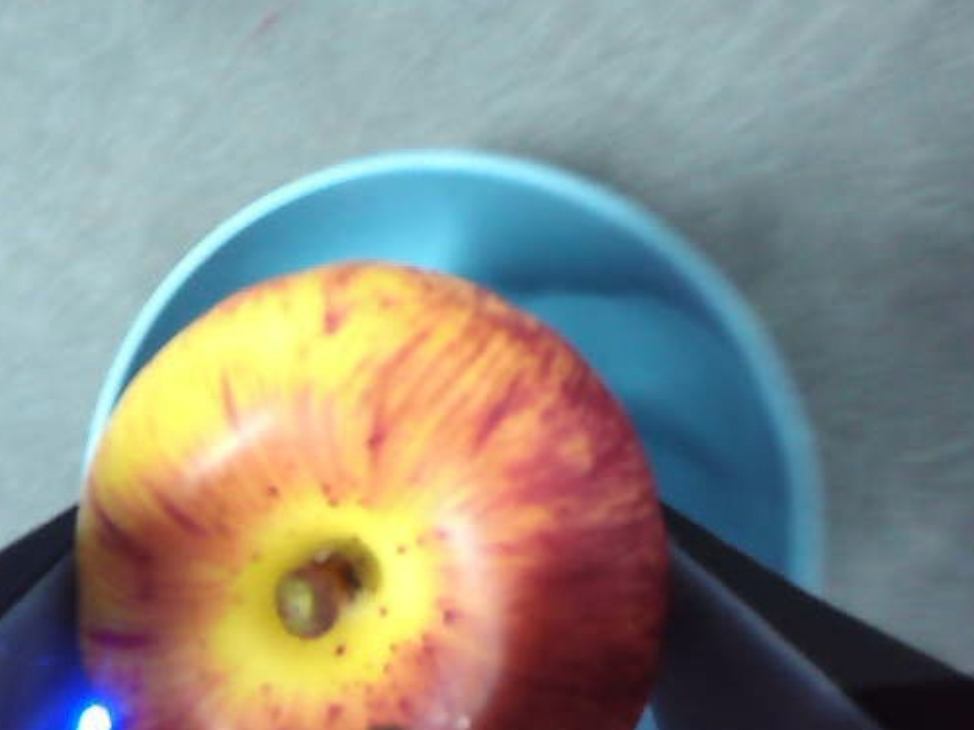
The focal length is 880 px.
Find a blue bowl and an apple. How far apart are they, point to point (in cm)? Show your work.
Blue bowl: pixel (542, 237), depth ≈ 16.4 cm
Apple: pixel (368, 511), depth ≈ 8.7 cm
Gap in the image plane ≈ 4.8 cm
Depth gap = 16.4 - 8.7 = 7.7 cm
Distance = √(gap in the image plane² + depth gap²) = √(4.8² + 7.7²) = 9.1 cm
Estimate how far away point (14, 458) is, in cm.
21.7
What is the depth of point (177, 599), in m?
0.09
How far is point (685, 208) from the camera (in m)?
0.20
